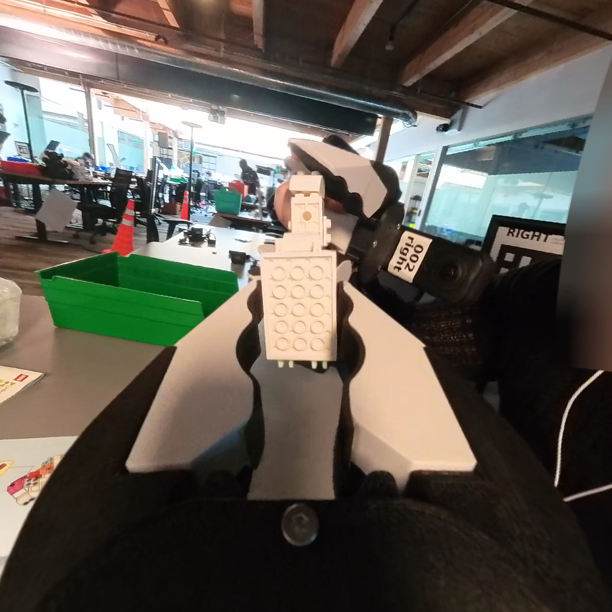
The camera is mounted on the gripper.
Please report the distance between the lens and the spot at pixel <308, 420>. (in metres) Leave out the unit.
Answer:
0.425
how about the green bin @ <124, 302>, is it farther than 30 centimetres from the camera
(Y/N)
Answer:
Y
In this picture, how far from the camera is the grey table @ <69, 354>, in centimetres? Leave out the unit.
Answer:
47.4
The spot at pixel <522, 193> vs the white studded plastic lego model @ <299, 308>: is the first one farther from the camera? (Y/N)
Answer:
Y
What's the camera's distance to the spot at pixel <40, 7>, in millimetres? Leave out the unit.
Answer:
4538
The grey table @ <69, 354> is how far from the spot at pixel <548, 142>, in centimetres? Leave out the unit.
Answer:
577.1
